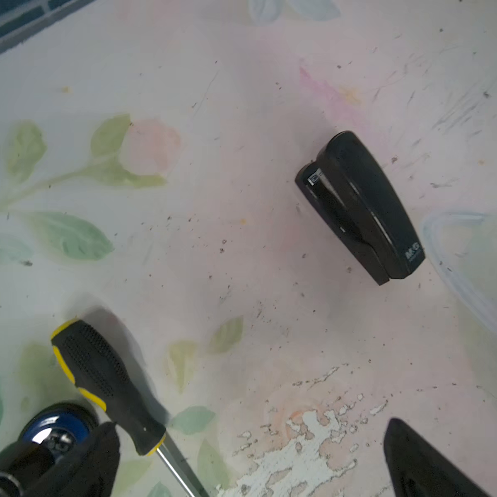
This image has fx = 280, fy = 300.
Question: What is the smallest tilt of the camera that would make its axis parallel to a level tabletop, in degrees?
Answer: 73

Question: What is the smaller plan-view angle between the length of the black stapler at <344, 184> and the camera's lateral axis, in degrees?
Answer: 49

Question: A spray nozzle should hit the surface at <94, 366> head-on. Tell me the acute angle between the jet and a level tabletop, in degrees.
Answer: 73

